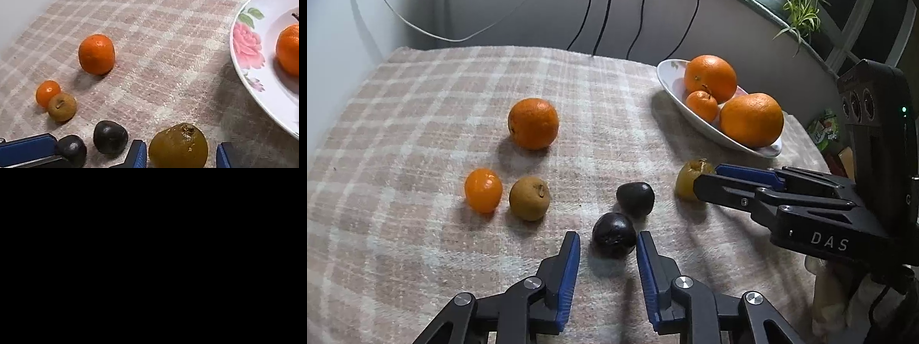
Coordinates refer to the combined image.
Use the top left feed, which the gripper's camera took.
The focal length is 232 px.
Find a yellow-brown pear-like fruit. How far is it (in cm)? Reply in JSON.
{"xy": [178, 151], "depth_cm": 12.1}
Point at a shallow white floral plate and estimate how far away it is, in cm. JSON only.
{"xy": [248, 43], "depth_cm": 15.5}
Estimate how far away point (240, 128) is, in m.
0.148
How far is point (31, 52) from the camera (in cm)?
28.6
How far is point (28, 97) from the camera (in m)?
0.222
